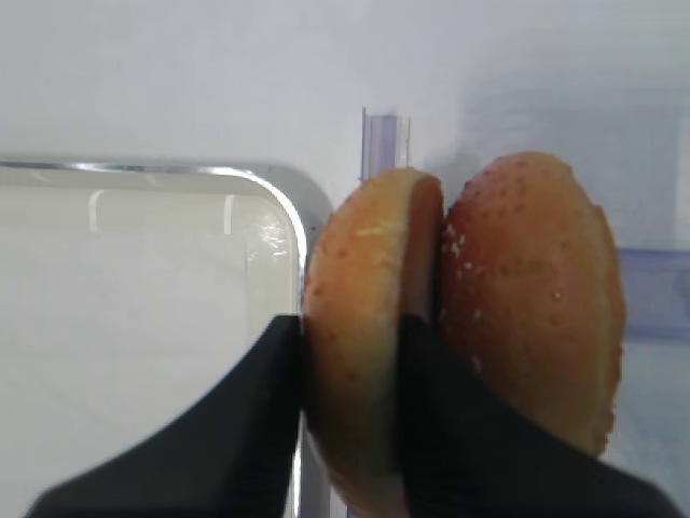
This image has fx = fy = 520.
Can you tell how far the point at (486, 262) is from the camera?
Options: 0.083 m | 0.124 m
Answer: 0.124 m
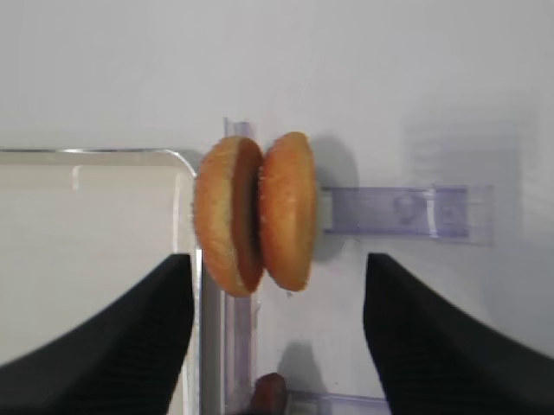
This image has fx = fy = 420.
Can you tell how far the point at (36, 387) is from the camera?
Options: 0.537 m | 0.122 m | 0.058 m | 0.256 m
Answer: 0.058 m
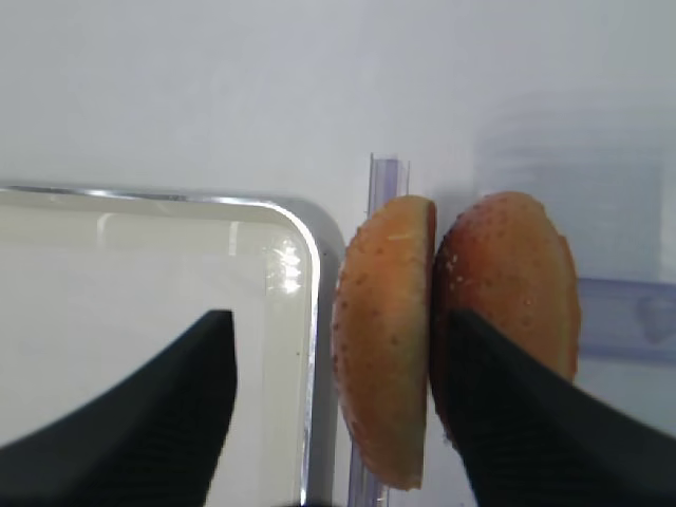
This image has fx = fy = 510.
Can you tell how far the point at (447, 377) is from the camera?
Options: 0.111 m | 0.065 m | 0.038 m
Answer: 0.111 m
